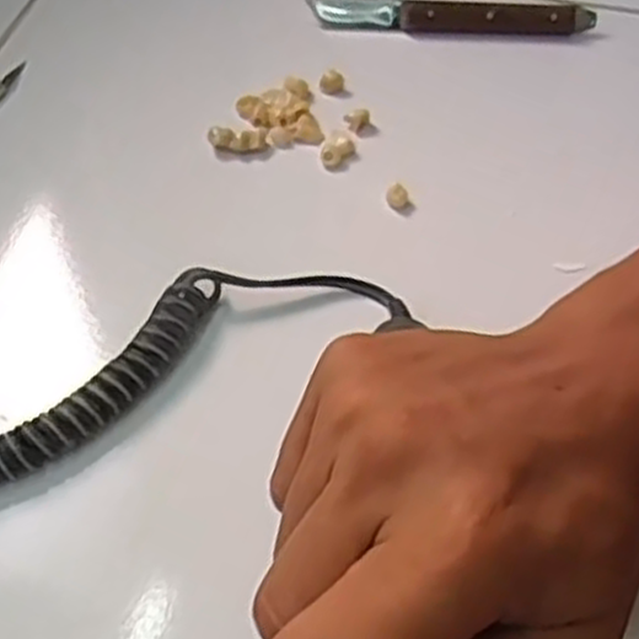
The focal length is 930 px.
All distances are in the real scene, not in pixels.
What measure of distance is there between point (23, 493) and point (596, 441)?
189mm

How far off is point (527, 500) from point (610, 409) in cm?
4.4

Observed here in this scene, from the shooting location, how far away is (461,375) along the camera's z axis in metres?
0.238

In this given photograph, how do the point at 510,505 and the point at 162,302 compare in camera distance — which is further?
the point at 162,302

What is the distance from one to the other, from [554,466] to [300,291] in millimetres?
163

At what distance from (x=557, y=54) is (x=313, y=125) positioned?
14.1cm

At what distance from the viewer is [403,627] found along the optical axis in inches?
7.79

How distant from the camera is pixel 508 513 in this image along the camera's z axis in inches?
8.03

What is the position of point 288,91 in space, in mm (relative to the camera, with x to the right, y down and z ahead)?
(-14, -108, 433)

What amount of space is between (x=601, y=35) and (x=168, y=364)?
0.962ft

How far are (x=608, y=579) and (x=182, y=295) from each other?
0.189 meters

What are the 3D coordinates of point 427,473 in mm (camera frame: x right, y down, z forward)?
(25, 34, 209)

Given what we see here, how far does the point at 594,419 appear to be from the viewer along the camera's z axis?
23.3cm

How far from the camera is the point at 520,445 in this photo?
216 millimetres

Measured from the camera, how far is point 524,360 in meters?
0.250

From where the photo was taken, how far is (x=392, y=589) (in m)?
0.200

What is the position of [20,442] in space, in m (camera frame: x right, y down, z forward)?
(-0.096, 0.040, 0.312)

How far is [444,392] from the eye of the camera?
0.227m

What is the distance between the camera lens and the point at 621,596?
218 mm
